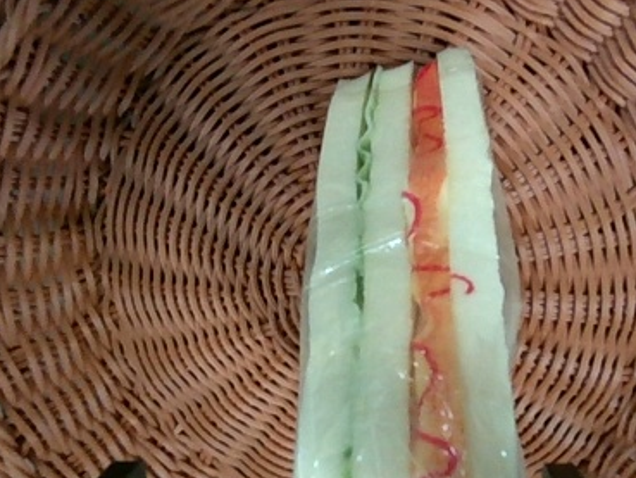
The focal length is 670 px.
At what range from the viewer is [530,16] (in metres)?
0.215

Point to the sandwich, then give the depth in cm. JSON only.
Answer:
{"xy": [404, 387], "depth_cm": 14.8}

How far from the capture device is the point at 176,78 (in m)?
0.257

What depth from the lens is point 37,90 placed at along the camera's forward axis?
0.237 metres

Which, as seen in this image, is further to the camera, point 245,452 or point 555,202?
point 245,452

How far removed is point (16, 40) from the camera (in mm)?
221

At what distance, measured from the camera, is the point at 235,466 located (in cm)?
28.0

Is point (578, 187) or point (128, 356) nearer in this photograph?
point (578, 187)

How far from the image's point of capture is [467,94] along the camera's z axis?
195 mm

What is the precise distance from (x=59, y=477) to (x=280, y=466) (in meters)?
0.083

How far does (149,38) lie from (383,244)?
129mm

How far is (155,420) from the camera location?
287mm

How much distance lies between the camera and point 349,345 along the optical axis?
0.158m

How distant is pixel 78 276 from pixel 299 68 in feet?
0.396

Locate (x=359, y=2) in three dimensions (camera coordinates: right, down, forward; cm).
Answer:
(1.5, -8.1, 23.1)

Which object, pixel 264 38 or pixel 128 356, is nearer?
pixel 264 38

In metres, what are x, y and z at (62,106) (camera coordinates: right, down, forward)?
(-0.088, -0.046, 0.248)
